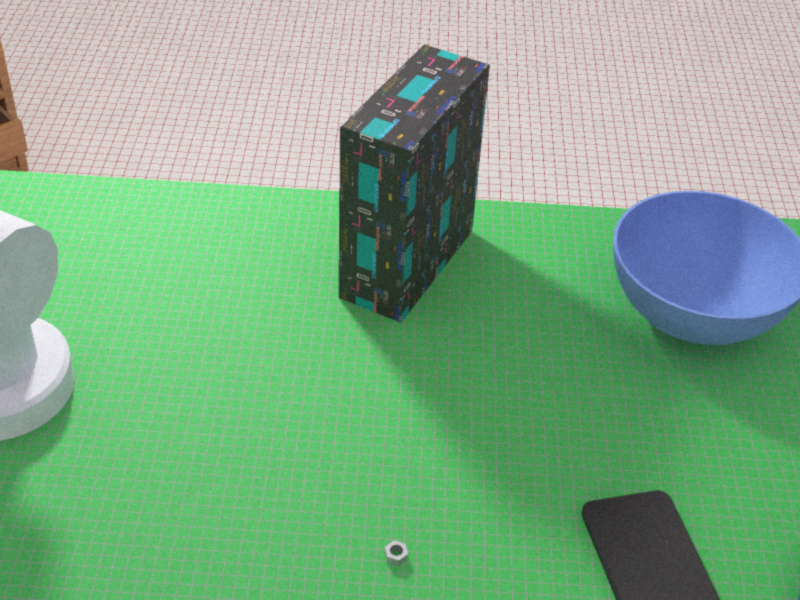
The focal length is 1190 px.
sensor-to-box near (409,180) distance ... 39.0 in
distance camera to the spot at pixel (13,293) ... 35.7 in
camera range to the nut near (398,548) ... 36.0 in
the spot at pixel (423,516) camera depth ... 37.1 in
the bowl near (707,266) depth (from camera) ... 45.8 in
